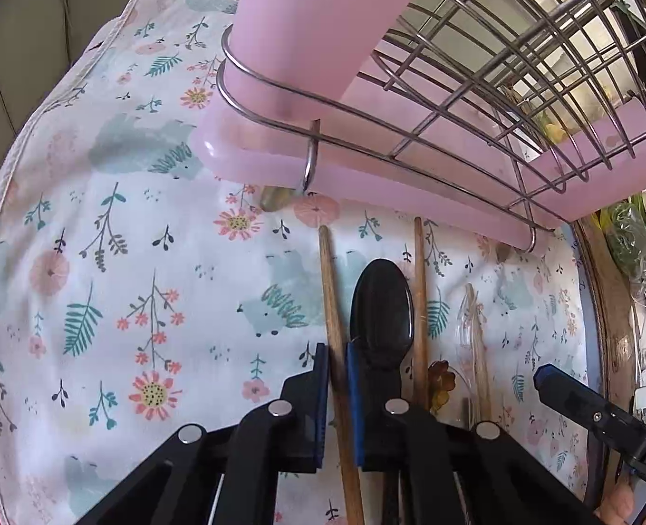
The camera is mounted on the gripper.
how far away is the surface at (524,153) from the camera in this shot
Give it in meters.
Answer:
0.294
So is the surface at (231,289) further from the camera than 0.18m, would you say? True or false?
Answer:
False.
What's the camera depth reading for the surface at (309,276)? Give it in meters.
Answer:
0.136
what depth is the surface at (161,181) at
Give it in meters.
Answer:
0.125
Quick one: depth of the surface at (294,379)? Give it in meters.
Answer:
0.094
